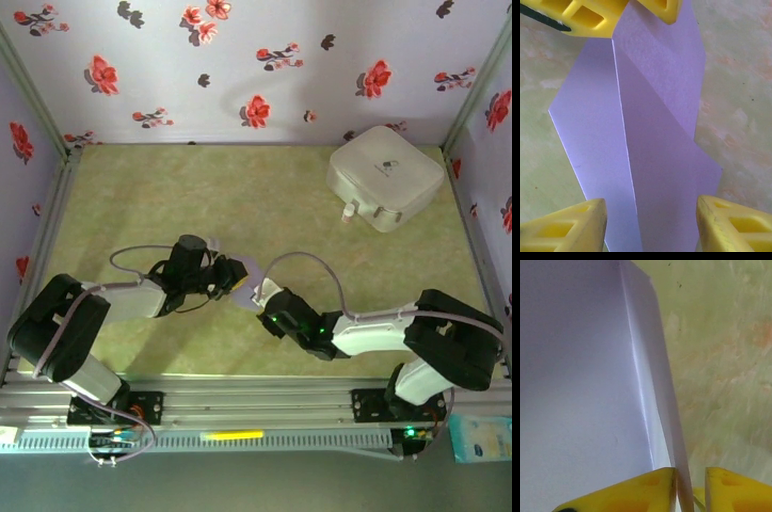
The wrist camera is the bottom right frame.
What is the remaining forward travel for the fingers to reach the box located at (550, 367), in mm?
33 millimetres

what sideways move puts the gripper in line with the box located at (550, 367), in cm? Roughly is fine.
left 6 centimetres

